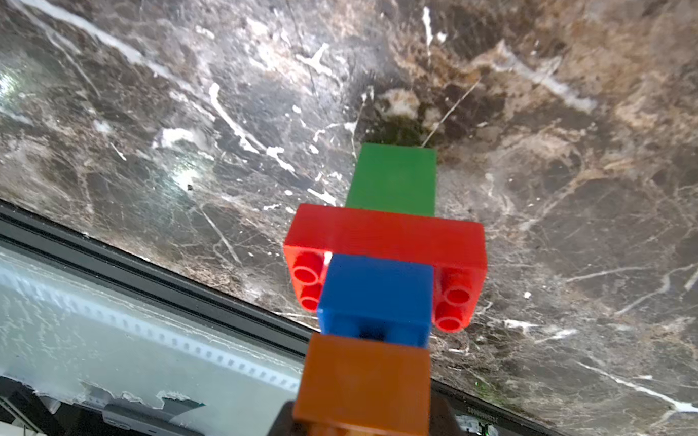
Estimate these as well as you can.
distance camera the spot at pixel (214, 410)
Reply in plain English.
The camera is 47.2 centimeters from the spot at pixel (214, 410).
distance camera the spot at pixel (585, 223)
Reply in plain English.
The camera is 15.1 centimeters from the spot at pixel (585, 223).
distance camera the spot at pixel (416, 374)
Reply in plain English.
The camera is 8.3 centimeters from the spot at pixel (416, 374).
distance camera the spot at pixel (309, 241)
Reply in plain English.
The camera is 11.0 centimeters from the spot at pixel (309, 241).
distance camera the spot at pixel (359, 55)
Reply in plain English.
The camera is 12.4 centimeters from the spot at pixel (359, 55).
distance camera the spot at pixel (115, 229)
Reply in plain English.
The camera is 23.2 centimeters from the spot at pixel (115, 229).
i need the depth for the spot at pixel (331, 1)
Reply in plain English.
It's about 11.4 centimeters away.
